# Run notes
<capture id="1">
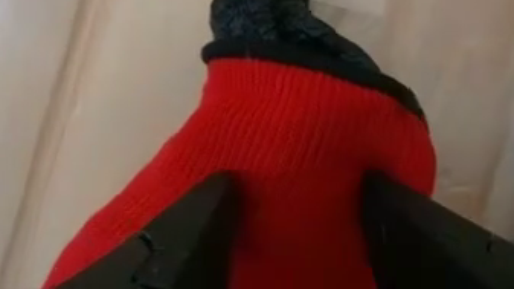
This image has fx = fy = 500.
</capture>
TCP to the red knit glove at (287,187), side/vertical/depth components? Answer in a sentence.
Shift 0.3 centimeters to the left, 0.5 centimeters up and 0.6 centimeters back.
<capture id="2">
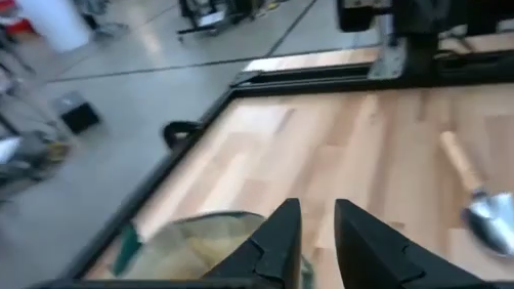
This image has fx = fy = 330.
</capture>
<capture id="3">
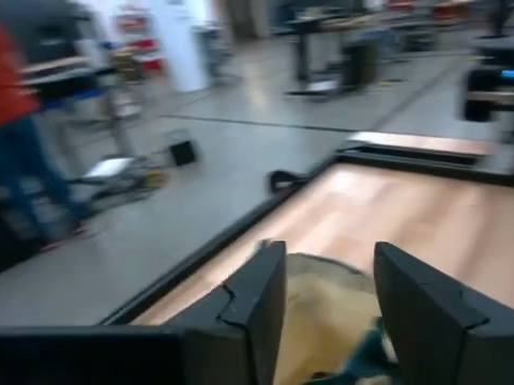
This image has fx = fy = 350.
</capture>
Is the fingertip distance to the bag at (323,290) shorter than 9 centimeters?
no
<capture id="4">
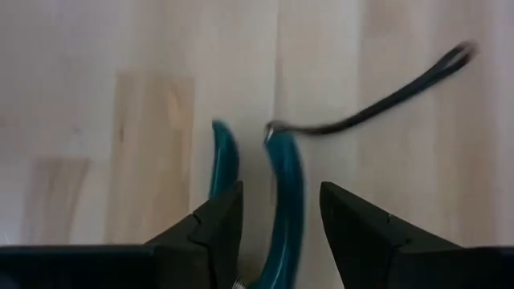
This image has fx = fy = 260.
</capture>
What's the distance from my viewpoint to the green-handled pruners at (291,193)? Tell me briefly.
Roughly 12.4 centimeters from the viewpoint.
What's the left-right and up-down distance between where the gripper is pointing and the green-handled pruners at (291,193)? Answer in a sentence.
Move 0.5 centimeters to the right and 0.7 centimeters down.
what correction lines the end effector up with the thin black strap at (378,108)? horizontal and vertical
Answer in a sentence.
Slide 5.5 centimeters to the right and 2.7 centimeters up.
